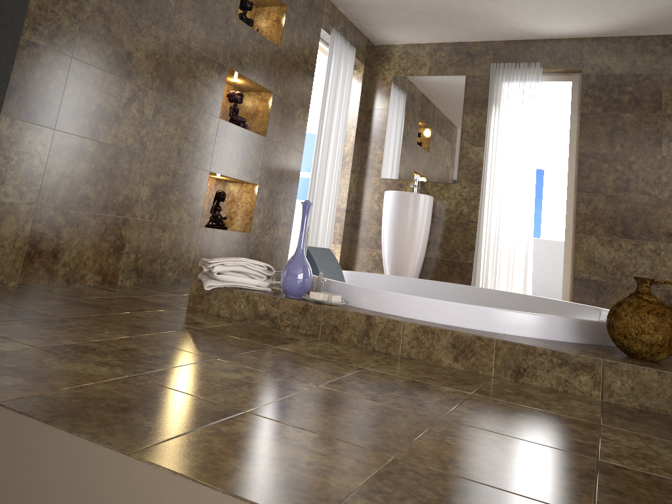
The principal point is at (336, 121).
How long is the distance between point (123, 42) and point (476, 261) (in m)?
3.57

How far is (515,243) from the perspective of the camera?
4987 millimetres

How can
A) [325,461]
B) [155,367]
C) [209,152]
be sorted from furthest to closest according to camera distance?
[209,152]
[155,367]
[325,461]

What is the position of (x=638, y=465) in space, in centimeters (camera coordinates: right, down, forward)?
(64, 72, 119)

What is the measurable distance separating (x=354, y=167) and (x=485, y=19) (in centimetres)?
191

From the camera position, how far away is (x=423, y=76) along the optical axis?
5.78m

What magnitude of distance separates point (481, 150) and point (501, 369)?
3576 millimetres

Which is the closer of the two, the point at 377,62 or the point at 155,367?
the point at 155,367

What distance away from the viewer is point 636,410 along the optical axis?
1.70 meters

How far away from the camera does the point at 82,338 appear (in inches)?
65.4

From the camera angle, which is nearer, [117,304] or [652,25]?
[117,304]

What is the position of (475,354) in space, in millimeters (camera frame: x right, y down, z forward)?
(483, 808, 1966)

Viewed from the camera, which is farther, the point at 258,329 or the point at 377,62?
the point at 377,62

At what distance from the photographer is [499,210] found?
203 inches

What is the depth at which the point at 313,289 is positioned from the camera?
248 cm

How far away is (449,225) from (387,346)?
3330 millimetres

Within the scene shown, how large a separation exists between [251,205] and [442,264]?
2061 millimetres

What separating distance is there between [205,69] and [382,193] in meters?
2.65

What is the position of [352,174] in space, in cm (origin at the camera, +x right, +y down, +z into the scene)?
(16, 53, 568)

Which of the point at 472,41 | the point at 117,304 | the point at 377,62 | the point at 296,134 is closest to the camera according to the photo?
the point at 117,304

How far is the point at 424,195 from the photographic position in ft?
16.8

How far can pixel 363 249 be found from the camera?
5.61 meters

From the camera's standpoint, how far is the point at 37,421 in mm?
993
